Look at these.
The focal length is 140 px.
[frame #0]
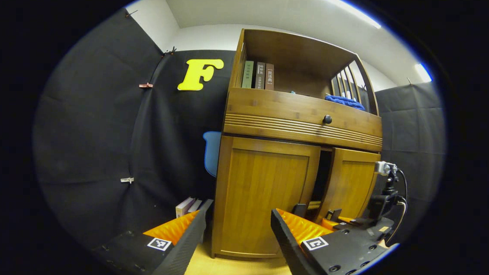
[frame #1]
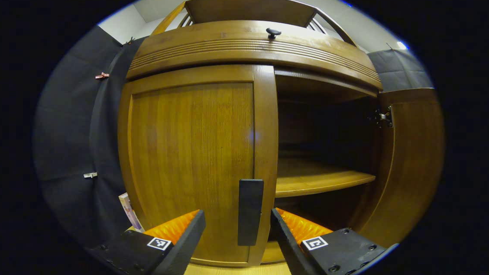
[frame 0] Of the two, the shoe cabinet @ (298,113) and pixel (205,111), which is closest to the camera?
the shoe cabinet @ (298,113)
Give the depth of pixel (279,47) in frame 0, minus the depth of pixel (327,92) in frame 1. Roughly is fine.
26 centimetres
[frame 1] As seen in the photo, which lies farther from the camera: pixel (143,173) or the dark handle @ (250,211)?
pixel (143,173)
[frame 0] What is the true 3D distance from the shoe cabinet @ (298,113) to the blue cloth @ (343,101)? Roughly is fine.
25 centimetres
